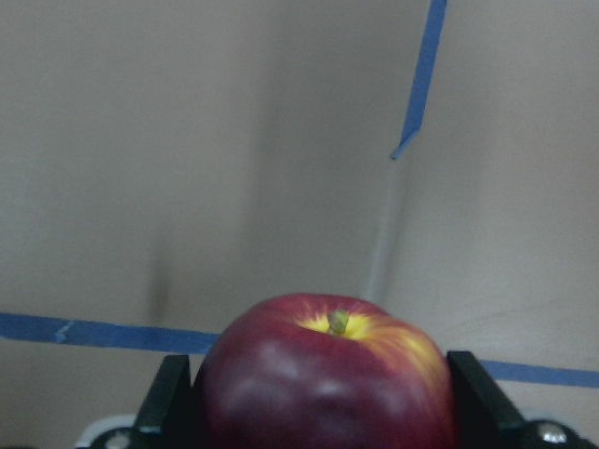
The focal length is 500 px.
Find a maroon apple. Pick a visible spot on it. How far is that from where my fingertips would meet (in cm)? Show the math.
Where the fingertips would meet: pixel (315, 371), depth ≈ 16.0 cm
Maroon apple: pixel (310, 370), depth ≈ 13.2 cm
Forward = object depth − fingertip depth = 13.2 − 16.0 = -2.8 cm
Right of the fingertips ≈ -0.3 cm
Down from the fingertips ≈ -1.0 cm
Total distance = √(forward² + right² + down²) = √((-2.8)² + (-0.3)² + (-1.0)²) = 3.0 cm
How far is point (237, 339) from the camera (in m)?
0.15
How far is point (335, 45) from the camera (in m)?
0.23
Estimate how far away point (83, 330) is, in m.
0.20
